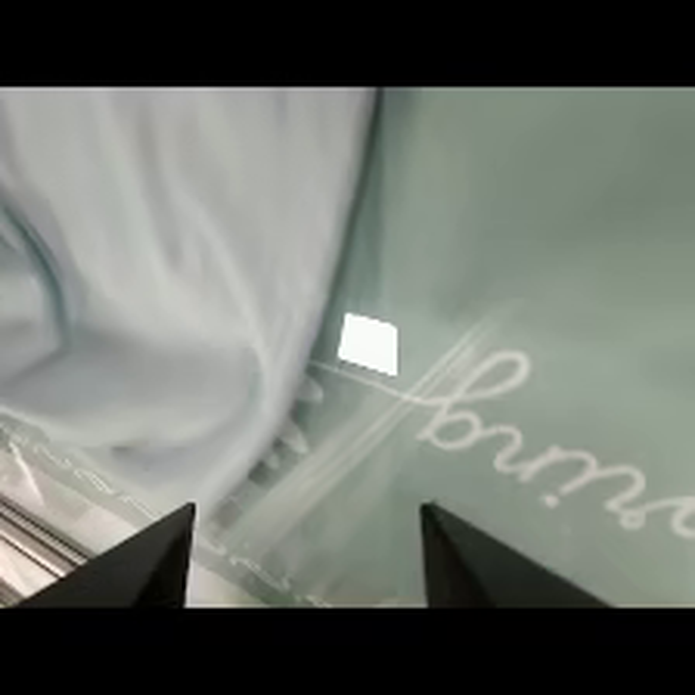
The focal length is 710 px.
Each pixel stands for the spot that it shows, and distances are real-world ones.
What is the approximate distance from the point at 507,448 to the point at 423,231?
0.06 meters

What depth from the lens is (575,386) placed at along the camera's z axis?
0.17 metres

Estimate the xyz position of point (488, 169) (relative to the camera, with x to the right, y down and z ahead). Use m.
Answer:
(0.040, -0.047, 0.153)

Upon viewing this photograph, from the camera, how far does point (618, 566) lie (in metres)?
0.19

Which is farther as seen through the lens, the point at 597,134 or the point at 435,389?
the point at 435,389

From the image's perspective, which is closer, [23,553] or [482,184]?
[482,184]

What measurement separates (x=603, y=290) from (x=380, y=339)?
2.49 inches

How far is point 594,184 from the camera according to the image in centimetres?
14.1

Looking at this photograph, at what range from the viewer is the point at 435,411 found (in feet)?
0.65

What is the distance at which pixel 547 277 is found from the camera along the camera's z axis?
0.518 feet

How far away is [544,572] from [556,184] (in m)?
0.08

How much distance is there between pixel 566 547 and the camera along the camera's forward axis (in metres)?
0.20

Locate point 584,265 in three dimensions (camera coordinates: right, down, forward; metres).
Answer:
(0.060, -0.026, 0.151)

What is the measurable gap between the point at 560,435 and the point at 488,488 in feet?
0.10

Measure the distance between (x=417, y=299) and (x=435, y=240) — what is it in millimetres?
18

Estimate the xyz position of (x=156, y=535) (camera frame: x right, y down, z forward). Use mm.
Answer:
(-34, 35, 169)

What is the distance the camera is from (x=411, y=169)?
16.4 cm

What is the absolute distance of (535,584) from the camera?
142mm

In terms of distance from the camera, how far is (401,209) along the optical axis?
0.563 feet

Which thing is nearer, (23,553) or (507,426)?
(507,426)

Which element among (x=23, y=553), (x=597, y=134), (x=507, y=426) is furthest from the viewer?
(x=23, y=553)

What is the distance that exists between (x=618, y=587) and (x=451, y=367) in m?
0.08

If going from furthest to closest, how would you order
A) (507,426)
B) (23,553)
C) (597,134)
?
(23,553) > (507,426) > (597,134)
